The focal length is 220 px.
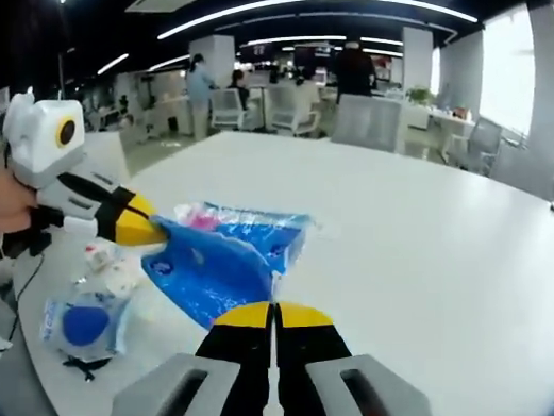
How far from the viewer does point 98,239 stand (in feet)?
1.13

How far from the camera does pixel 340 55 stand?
6.714 ft

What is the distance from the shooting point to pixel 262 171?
698 mm

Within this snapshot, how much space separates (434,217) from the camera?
46.5 cm

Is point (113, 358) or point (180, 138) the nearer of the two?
point (113, 358)

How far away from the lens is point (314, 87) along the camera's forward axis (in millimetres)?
2460

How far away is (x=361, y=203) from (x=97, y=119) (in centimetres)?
549.0

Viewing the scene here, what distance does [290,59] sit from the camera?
2902mm

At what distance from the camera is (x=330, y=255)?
1.283 feet

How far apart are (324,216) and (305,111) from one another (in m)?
2.31

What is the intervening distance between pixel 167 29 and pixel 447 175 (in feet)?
18.30

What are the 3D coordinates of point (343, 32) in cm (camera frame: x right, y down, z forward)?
(157.4, -394.6, 378.8)

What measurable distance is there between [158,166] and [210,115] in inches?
111.79

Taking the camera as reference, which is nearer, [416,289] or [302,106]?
[416,289]

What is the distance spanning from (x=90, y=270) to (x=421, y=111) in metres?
3.52

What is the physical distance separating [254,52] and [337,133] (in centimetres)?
247.0

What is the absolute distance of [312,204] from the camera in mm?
531

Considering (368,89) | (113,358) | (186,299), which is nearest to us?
(186,299)

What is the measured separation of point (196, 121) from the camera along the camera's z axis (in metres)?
3.35

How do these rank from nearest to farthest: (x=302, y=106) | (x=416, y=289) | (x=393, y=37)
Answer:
(x=416, y=289)
(x=302, y=106)
(x=393, y=37)

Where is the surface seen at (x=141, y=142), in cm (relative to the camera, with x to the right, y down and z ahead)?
(-282.6, -137.2, 396.9)

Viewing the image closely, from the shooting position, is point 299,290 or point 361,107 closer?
point 299,290

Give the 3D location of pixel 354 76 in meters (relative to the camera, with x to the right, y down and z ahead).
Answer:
(0.874, -1.444, 2.074)
